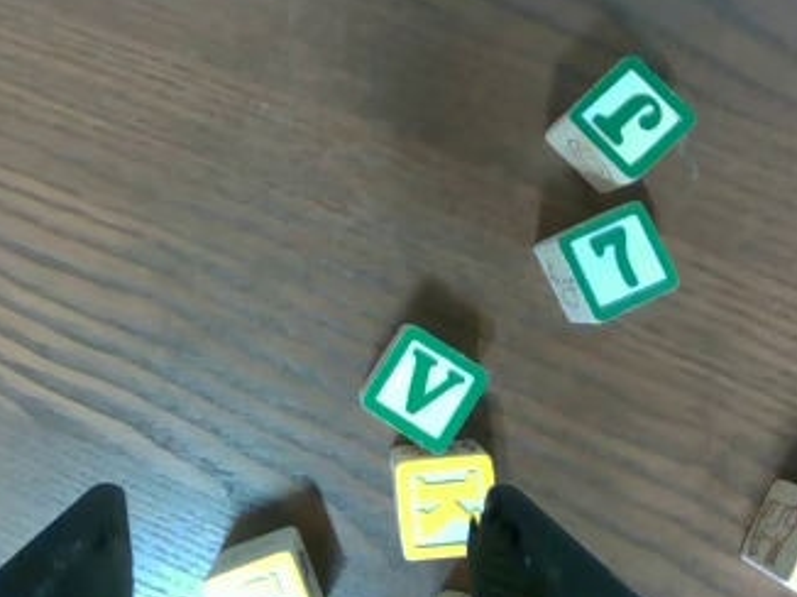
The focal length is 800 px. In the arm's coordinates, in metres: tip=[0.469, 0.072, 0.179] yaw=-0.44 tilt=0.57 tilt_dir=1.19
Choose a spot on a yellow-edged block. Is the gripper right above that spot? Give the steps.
Yellow-edged block: pixel (443, 483)
Where the gripper would land: (311, 406)
Gap right in the image: about 0.041 m
Gap up in the image: about -0.021 m
Image right, in the arm's axes = (cos(yaw), sin(yaw)) = (cos(-0.44), sin(-0.44)) = (0.905, -0.426)
Image up, in the arm's axes = (-sin(yaw), cos(yaw)) = (0.426, 0.905)
Move = gap right * image right + gap up * image up = 0.041 * (0.905, -0.426) + (-0.021) * (0.426, 0.905) = (0.028, -0.036) m
Target = tip + move = (0.469, 0.072) + (0.028, -0.036) = (0.497, 0.036) m
Length of the move = sqrt(0.028^2 + (-0.036)^2) = 0.046 m
Lined up (within 0.02 m)? 0.046 >= 0.02, so no
